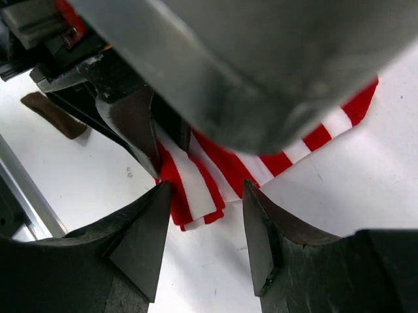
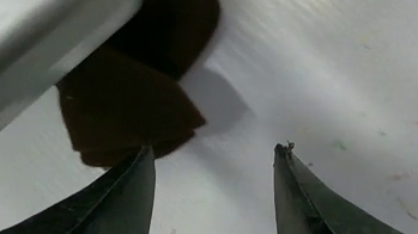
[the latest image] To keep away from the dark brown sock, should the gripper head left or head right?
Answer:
right
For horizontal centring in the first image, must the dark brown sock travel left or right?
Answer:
right
